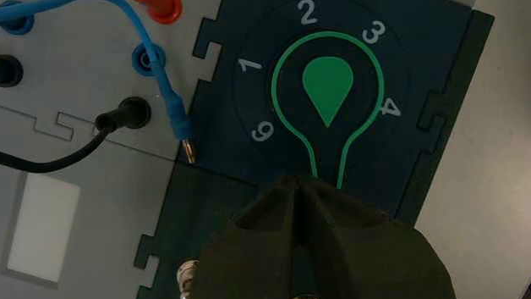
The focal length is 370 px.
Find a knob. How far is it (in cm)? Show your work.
Pixel: (327, 91)
Opposite edges: (300, 139), (354, 38)
Span in the image = sqrt((354 - 300)**2 + (139 - 38)**2) = 115 px
Actual span ~ 4.4 cm
Depth = focal length * actual span / span in the image = 370 * 4.4 / 115 = 14.2 cm
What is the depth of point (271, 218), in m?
0.094
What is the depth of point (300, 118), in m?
0.143
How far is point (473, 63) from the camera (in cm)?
15.2
